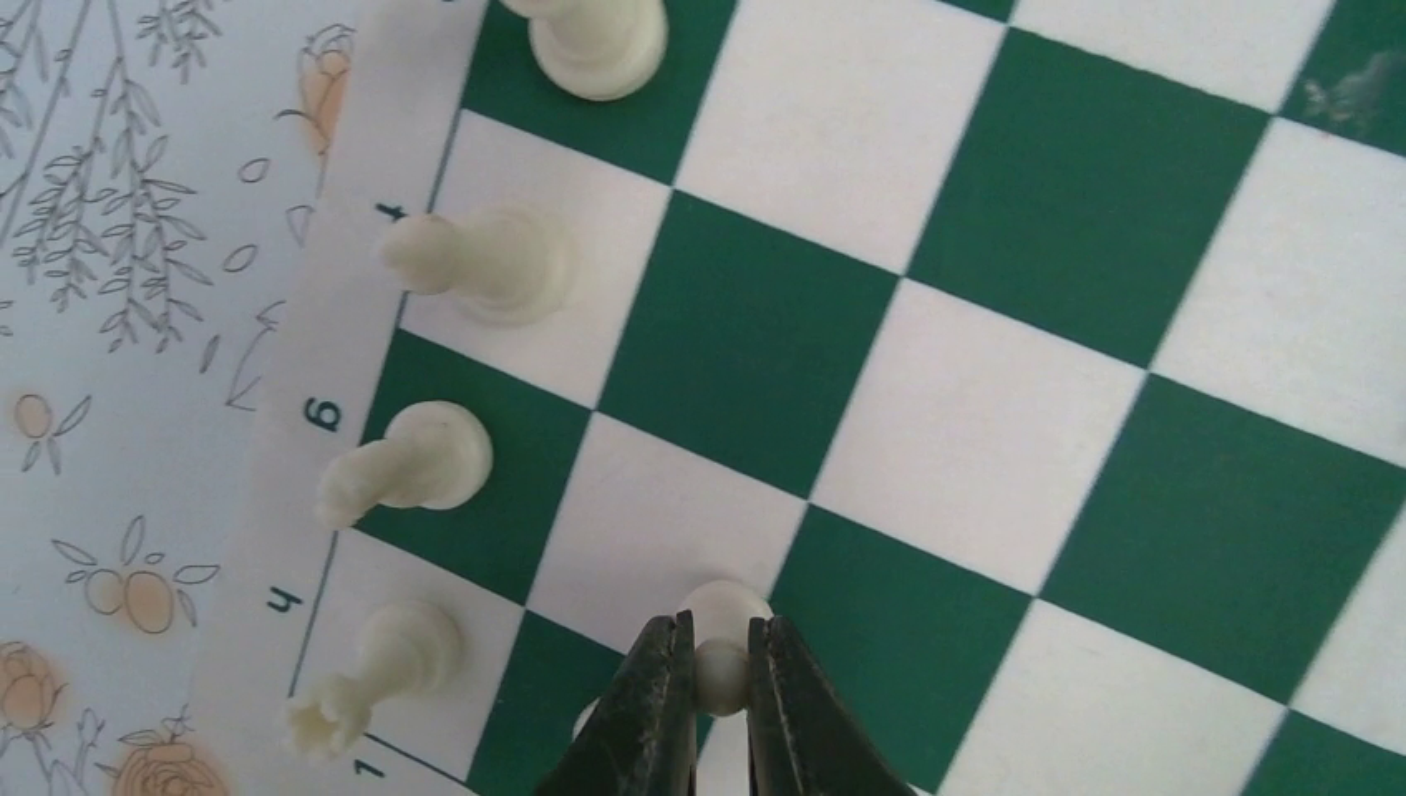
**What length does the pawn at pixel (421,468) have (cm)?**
2.6 cm.

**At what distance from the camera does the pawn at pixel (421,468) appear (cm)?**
10.6 cm.

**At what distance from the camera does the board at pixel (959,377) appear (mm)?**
106 mm.

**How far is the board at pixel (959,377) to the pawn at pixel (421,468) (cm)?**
8.1 cm.

